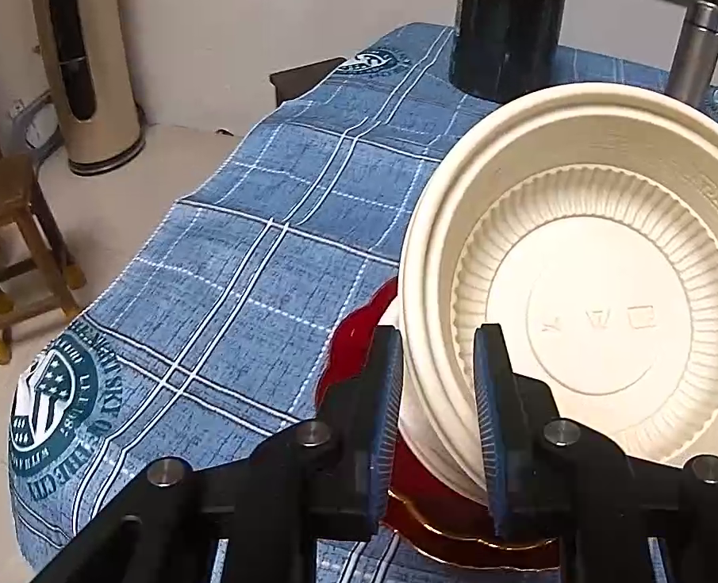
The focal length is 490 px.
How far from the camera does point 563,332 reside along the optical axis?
16.1 centimetres

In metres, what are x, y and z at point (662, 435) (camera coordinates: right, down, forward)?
(0.101, 0.054, 0.141)

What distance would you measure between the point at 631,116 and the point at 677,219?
0.048 metres

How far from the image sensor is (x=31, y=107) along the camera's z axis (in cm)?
167.6

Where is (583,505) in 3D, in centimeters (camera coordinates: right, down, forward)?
(3.1, 3.3, 6.2)

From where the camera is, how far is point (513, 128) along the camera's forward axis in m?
0.146

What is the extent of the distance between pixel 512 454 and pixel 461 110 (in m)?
0.563

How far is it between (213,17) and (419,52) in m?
1.346

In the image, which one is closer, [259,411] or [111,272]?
[259,411]

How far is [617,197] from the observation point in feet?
0.545

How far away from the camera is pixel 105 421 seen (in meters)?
0.279

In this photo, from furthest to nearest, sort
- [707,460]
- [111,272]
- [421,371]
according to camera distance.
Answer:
[111,272] → [421,371] → [707,460]

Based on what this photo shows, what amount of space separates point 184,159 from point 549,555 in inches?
80.19

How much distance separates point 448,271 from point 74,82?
6.575ft

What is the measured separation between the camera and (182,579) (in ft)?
0.206

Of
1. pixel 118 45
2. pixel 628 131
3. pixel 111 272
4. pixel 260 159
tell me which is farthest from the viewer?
pixel 118 45

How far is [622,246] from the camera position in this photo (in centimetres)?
16.8

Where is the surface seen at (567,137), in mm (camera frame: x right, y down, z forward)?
(72, -53, 153)

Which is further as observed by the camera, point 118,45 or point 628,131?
point 118,45

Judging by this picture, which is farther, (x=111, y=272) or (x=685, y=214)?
(x=111, y=272)

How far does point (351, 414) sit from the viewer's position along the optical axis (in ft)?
0.306

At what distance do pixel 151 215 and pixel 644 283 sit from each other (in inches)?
70.27

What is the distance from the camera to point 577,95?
0.143 meters
